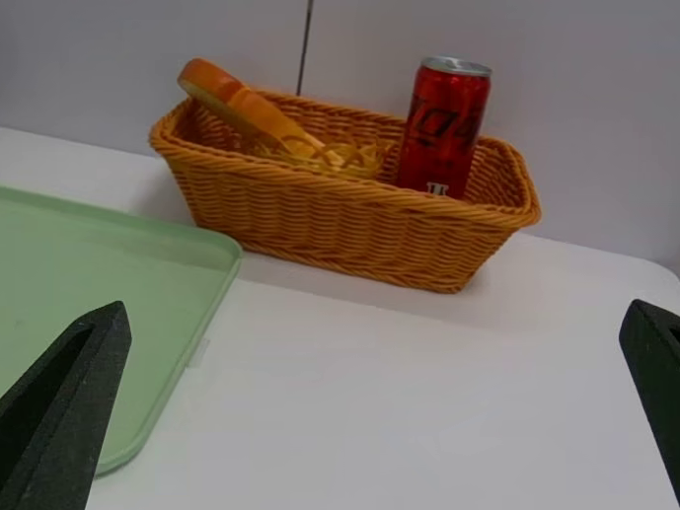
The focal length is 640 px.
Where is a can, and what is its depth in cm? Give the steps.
Position in the image: (443, 124)
Edges: (407, 118), (478, 134)
Size in pixels = sqrt((478 - 407)^2 + (134 - 118)^2) = 73 px
Actual size ≈ 5.4 cm
Distance = focal length * actual size / size in pixels = 640 * 5.4 / 73 = 47.3 cm
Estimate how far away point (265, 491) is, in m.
0.318
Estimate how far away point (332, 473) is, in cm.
33.5
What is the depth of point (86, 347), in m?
0.101
